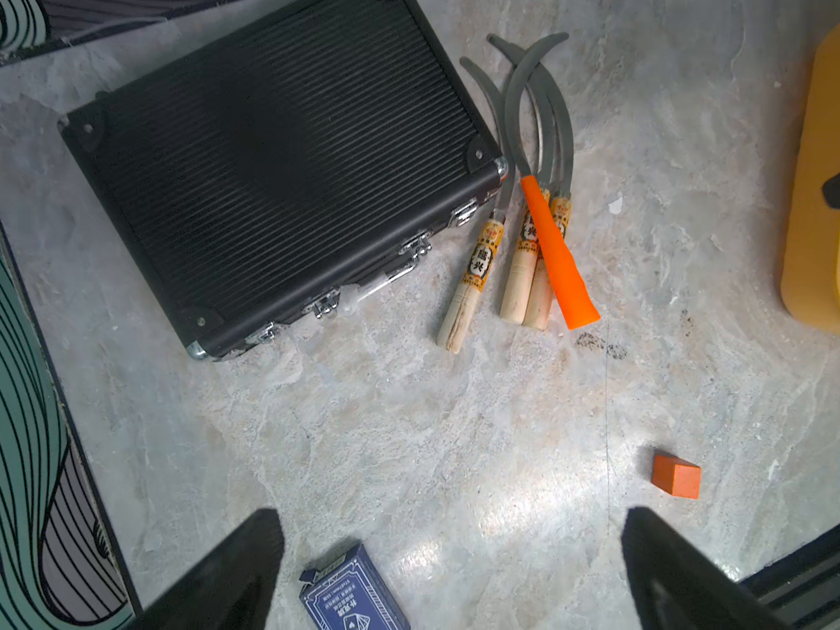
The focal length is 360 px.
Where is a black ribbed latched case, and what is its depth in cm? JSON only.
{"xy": [304, 147], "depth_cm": 28.8}
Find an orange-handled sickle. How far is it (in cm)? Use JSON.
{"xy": [579, 313], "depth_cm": 31.7}
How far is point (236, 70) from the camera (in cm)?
28.4
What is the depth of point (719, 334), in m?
0.39
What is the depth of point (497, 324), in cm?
36.2
